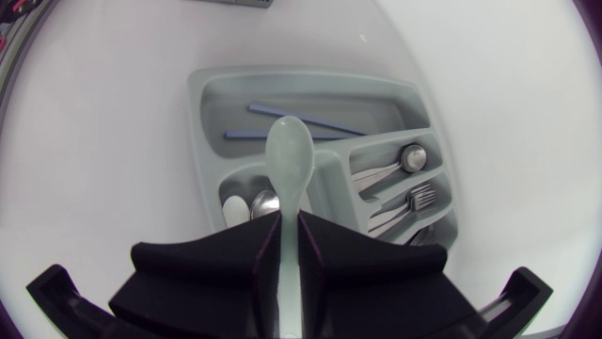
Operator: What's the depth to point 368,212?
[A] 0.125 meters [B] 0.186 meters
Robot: [B] 0.186 meters
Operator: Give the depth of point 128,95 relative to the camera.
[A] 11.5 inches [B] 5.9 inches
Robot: [B] 5.9 inches
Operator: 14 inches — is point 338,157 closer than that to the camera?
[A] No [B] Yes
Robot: [B] Yes
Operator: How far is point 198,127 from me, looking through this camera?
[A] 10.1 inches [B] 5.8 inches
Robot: [B] 5.8 inches
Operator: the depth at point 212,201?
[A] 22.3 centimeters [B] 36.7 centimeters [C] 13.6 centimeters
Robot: [C] 13.6 centimeters
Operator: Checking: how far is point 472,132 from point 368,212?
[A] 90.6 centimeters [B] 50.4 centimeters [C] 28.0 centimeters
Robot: [B] 50.4 centimeters
